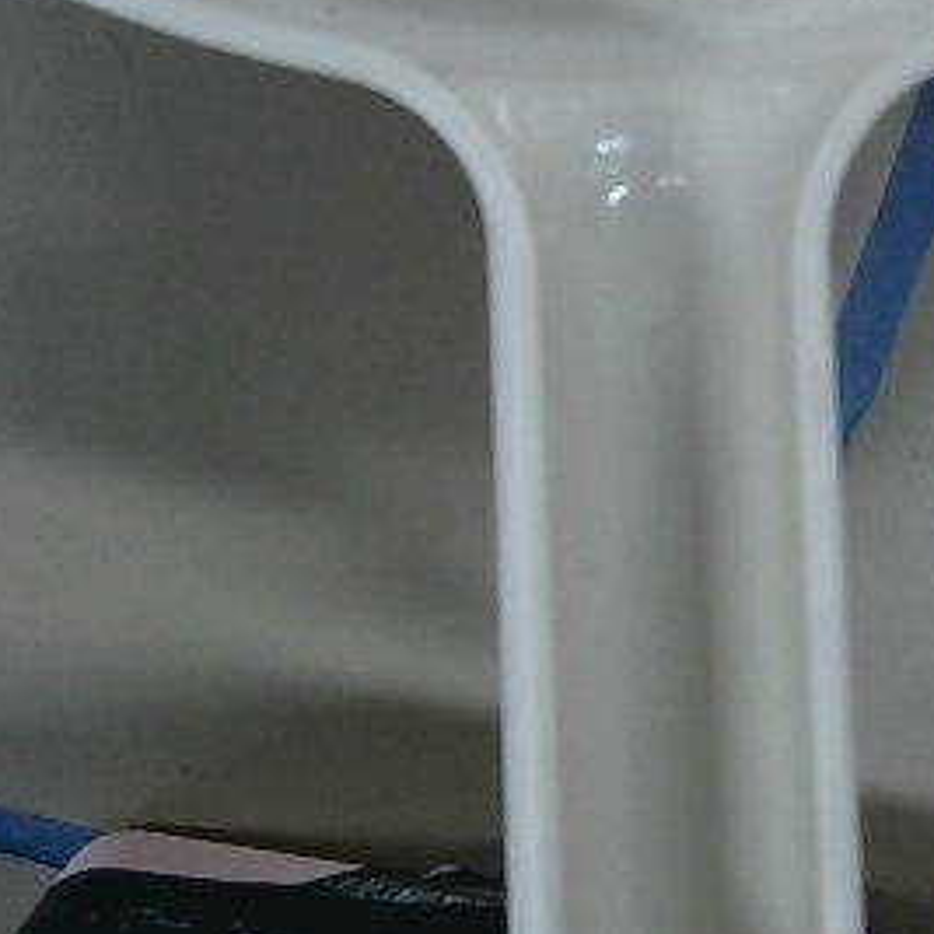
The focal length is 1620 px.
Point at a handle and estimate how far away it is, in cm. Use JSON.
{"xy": [683, 785], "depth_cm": 14.1}
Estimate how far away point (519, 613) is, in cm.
14.4
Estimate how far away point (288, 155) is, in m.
0.246
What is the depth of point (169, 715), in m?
0.273
